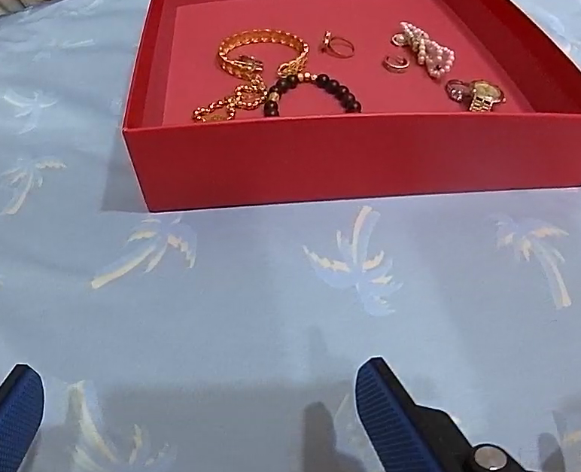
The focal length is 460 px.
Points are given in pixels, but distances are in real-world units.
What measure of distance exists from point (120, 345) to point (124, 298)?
0.023 metres

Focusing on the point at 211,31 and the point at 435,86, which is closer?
the point at 435,86

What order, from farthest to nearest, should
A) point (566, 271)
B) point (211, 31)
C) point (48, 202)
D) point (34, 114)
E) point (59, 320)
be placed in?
1. point (211, 31)
2. point (34, 114)
3. point (48, 202)
4. point (566, 271)
5. point (59, 320)

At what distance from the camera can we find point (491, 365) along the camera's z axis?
152 mm

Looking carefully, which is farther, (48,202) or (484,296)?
(48,202)

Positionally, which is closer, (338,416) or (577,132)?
(338,416)

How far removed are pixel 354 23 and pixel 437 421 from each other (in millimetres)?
308

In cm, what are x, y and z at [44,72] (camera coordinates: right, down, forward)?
(-18.2, -12.7, 30.0)

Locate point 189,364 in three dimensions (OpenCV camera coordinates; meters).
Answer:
(-0.033, 0.044, 0.150)

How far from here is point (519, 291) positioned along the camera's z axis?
17.6 cm

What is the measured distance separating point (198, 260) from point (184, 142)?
0.158 feet

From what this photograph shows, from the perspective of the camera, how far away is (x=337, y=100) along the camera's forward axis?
262 millimetres

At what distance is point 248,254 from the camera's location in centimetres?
18.9

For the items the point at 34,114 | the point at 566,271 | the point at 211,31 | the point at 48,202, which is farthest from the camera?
the point at 211,31

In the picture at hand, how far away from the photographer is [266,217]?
0.204 meters

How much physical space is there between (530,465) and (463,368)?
0.144 ft

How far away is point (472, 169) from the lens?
0.675 feet

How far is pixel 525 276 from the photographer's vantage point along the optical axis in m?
0.182

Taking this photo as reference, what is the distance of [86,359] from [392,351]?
0.355 ft

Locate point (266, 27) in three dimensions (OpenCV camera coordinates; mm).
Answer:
(-13, -155, 320)

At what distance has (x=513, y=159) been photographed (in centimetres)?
20.3

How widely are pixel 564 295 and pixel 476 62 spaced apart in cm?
18.9

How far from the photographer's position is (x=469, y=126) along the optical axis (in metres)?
0.185
